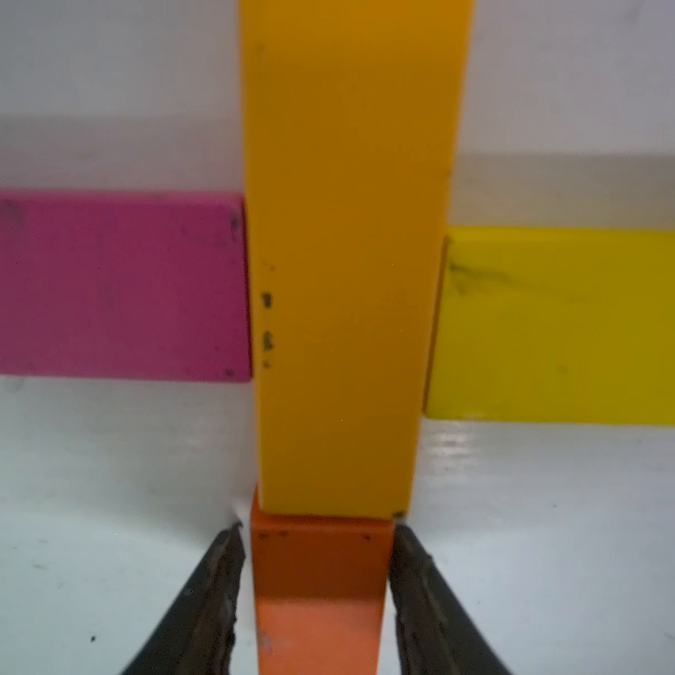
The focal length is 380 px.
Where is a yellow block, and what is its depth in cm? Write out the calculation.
Position in the image: (629, 333)
Endpoints: (641, 425), (646, 230)
Size in pixels = √((646 − 641)² + (425 − 230)²) = 195 px
True size ≈ 3.2 cm
Depth = focal length × true size ÷ size in pixels = 380 × 3.2 ÷ 195 = 6.2 cm
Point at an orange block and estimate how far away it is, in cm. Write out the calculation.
Position in the image: (320, 589)
Endpoints: (254, 590), (383, 603)
Size in pixels = √((383 − 254)² + (603 − 590)²) = 130 px
True size ≈ 2.8 cm
Depth = focal length × true size ÷ size in pixels = 380 × 2.8 ÷ 130 = 8.2 cm
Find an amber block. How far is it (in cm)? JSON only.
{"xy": [348, 262], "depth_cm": 5.7}
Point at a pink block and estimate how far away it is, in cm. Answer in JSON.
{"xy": [61, 285], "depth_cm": 5.9}
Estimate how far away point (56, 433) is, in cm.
8.7
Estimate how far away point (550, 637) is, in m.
0.106
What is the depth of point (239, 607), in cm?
10.6
